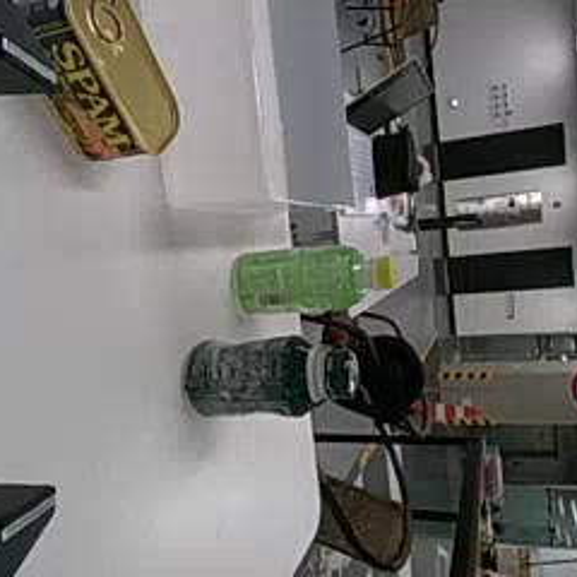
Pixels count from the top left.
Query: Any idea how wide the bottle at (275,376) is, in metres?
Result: 0.055 m
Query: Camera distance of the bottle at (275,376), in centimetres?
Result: 39.4 cm
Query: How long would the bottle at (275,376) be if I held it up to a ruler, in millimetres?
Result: 139 mm
